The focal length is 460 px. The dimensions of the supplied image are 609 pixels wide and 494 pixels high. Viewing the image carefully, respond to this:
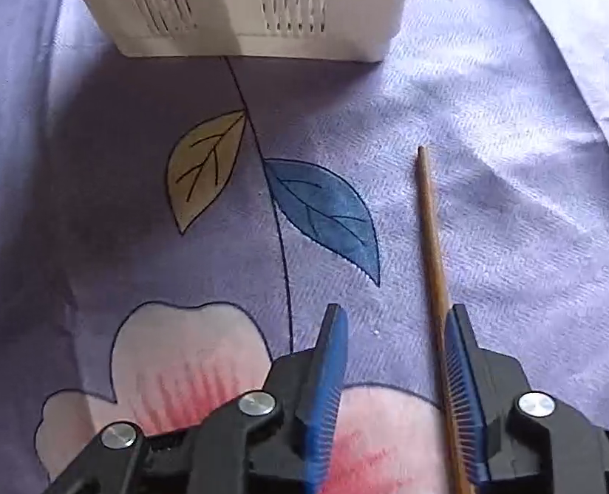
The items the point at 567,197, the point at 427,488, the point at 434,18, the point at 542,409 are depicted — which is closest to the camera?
the point at 542,409

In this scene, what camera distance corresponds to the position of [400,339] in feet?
0.51

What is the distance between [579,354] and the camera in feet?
0.48

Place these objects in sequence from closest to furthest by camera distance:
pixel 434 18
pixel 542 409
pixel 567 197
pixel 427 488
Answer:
pixel 542 409, pixel 427 488, pixel 567 197, pixel 434 18

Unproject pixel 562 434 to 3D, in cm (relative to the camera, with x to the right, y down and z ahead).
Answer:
(4.1, 3.3, 6.3)

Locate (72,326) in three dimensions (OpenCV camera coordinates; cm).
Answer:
(-9.4, 3.3, 16.4)

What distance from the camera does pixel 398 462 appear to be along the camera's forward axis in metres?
0.14

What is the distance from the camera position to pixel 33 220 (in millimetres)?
178

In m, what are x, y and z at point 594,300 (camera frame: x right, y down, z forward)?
(0.111, 0.023, 0.150)

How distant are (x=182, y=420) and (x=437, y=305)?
0.332 feet

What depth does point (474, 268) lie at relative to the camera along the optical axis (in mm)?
158

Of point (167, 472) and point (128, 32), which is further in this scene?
point (128, 32)

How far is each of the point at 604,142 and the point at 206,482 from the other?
0.647 ft

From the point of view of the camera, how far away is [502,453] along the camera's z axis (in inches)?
2.61

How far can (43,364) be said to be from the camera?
0.16 m

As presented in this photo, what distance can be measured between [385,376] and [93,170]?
14.5 centimetres

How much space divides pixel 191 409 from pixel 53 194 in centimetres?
10.9

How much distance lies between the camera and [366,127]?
17.6 cm

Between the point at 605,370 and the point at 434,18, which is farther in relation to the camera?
the point at 434,18

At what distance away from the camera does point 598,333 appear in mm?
146

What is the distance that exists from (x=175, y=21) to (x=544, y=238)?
0.17 meters

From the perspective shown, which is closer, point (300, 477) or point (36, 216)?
point (300, 477)

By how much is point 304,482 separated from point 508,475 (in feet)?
0.11
